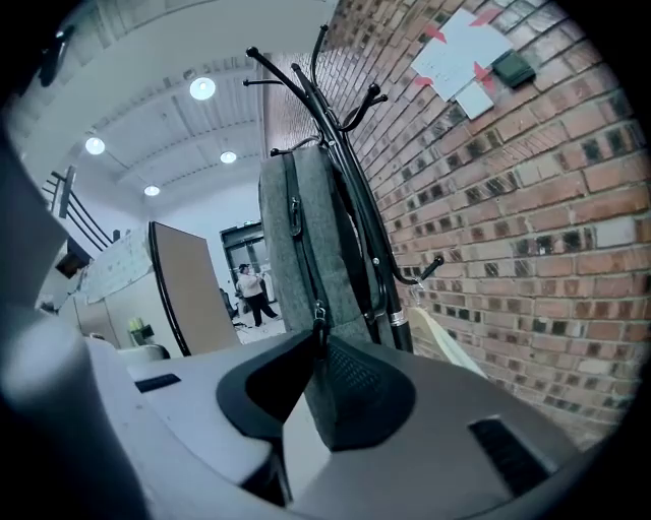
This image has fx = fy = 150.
quick q: the surface at (436, 308) under 130 centimetres from the cam? Reply YES or NO.

YES

Give me the range from the camera to the surface at (409, 226). Report lengths in cm. Round it. Write numbers in words.

Sixty-two centimetres

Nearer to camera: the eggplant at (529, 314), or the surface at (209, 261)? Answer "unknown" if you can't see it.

unknown

Find the black coat rack and give the pixel. Answer "unknown" if you can't see it.

(346, 153)

